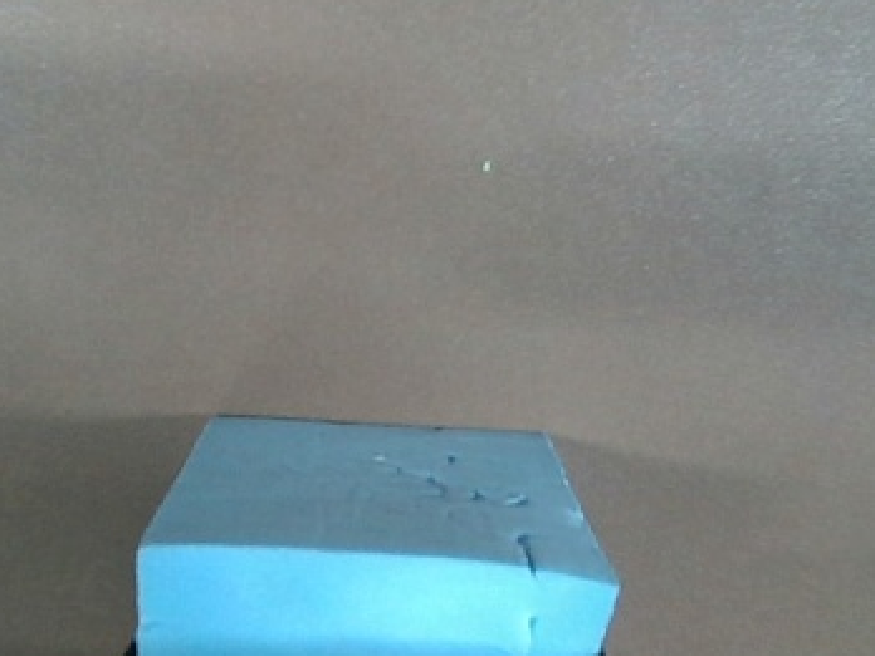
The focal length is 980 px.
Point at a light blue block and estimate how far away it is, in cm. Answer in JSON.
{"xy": [373, 601], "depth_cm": 12.0}
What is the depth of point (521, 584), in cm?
12.1
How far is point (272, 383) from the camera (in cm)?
17.8
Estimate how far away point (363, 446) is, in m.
0.164
